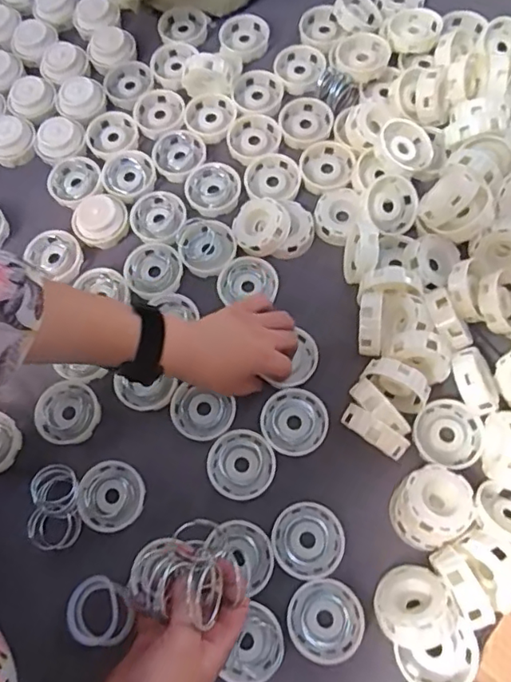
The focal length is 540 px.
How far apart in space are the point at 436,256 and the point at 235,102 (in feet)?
0.94

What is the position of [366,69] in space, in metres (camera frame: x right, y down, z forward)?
(0.122, -0.301, 0.598)

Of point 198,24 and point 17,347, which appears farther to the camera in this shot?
point 198,24

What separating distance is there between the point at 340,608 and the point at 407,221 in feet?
1.23

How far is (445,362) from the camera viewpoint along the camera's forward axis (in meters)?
0.49

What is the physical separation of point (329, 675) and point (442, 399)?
25.4 cm

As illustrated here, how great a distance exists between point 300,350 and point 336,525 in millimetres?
165

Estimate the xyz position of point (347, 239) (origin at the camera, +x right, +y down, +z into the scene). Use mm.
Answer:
(94, -105, 555)

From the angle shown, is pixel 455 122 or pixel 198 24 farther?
pixel 198 24

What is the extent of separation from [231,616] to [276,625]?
100 mm

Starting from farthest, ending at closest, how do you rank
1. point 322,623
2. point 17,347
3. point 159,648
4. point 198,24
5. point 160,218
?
point 198,24 > point 160,218 > point 322,623 > point 17,347 > point 159,648

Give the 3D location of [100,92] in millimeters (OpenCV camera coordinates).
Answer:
(-184, -294, 624)

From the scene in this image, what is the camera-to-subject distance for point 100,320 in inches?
15.85

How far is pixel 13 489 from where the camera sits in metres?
0.50

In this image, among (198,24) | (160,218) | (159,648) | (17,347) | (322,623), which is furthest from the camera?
(198,24)

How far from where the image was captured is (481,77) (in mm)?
606

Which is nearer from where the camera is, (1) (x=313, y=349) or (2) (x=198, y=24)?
(1) (x=313, y=349)

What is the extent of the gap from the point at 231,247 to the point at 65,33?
36.6cm

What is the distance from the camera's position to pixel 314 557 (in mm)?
469

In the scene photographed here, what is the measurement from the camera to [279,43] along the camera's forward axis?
653 millimetres

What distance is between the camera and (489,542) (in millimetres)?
436

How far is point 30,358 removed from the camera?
15.69 inches

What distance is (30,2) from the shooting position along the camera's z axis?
2.193 ft
